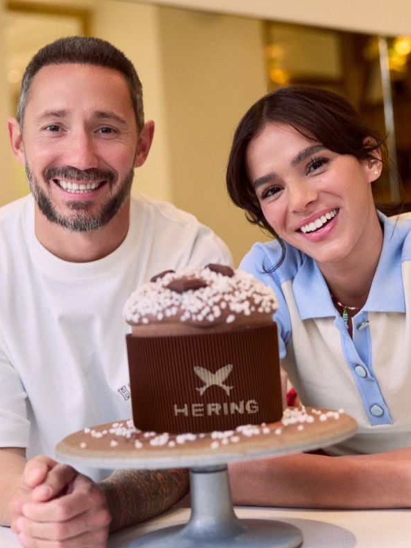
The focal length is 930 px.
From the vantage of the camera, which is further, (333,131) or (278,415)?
(333,131)

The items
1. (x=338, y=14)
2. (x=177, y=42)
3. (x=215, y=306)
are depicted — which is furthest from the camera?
(x=338, y=14)

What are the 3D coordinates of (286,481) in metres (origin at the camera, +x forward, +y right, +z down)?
(1.22, 0.11, 0.27)

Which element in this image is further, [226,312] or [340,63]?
[340,63]

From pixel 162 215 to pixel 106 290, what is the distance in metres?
0.22

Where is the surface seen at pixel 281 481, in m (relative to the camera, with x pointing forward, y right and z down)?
(1.22, 0.10, 0.27)

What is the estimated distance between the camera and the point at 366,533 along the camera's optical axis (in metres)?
1.08

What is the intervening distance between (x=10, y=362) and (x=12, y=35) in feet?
4.53

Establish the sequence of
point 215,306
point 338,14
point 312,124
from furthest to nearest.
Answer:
1. point 338,14
2. point 312,124
3. point 215,306

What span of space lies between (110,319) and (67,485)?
54 cm

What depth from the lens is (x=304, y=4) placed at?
11.7ft

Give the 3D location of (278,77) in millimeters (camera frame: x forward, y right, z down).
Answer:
(3436, 269, -725)

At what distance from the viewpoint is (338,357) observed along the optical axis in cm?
157

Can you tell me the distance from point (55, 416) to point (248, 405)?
2.20 feet

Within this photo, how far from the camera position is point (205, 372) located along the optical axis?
1.01m

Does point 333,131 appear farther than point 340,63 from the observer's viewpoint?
No

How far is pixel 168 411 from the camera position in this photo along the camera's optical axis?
1.02m

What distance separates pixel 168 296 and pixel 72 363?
0.59 m

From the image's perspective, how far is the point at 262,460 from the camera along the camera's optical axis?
48.6 inches

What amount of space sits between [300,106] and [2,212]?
2.10 ft

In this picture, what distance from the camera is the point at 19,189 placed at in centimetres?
266

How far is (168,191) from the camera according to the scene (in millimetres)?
3066

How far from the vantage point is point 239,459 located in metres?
0.90
